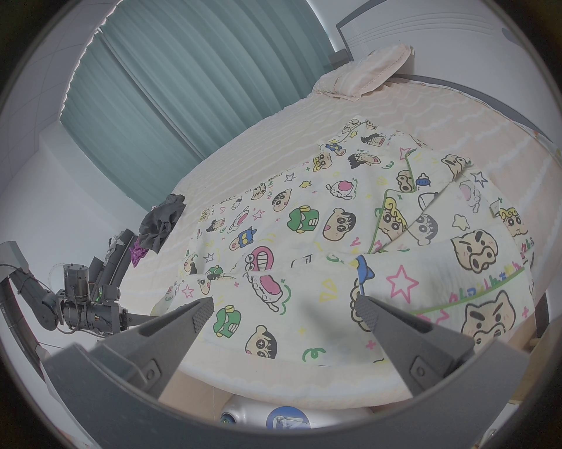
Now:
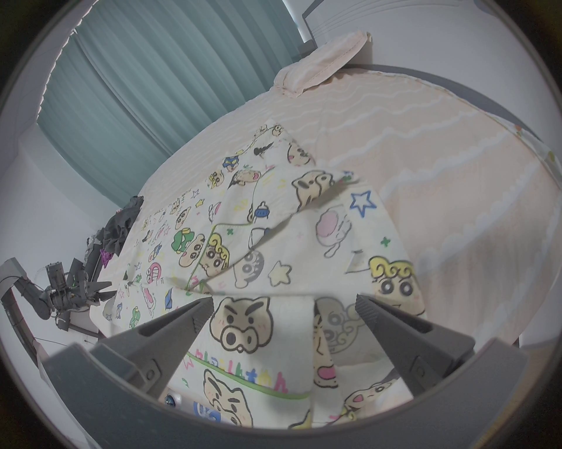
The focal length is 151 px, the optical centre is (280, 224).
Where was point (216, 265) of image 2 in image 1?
[395, 228]
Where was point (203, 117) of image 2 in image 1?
[237, 122]
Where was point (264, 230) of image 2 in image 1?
[434, 194]
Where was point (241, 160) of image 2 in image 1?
[346, 146]
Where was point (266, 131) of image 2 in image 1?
[360, 125]
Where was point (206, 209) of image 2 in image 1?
[322, 188]
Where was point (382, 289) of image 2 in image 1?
[509, 223]
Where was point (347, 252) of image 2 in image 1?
[485, 207]
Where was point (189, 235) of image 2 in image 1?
[311, 213]
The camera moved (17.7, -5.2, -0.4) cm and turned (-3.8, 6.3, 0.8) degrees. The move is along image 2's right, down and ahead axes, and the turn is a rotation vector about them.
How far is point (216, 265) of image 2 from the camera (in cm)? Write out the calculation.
In image 1: (395, 228)
Lens distortion: too large to triangulate
Estimated depth ~ 15.5 cm
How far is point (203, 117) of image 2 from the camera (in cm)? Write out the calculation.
In image 1: (237, 122)
Lens distortion: too large to triangulate
Estimated depth ~ 119.3 cm
